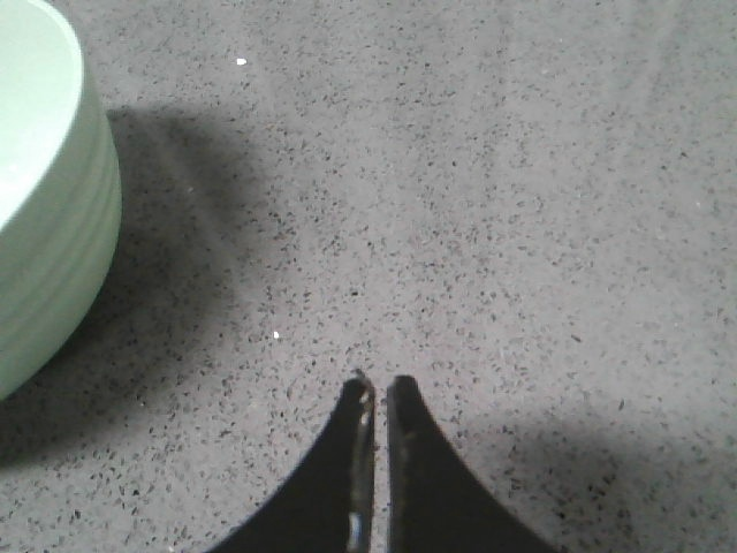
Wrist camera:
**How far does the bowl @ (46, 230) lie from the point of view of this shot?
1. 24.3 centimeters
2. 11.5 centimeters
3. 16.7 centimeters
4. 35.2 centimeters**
3.

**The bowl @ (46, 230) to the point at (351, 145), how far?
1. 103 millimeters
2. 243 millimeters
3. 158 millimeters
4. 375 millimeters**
3.

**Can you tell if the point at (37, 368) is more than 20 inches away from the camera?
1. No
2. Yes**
1.

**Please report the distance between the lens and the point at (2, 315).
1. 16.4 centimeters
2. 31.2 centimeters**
1.

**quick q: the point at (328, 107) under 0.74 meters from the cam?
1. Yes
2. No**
1.

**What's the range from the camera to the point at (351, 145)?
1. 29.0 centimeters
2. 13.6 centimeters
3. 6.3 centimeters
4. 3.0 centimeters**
1.

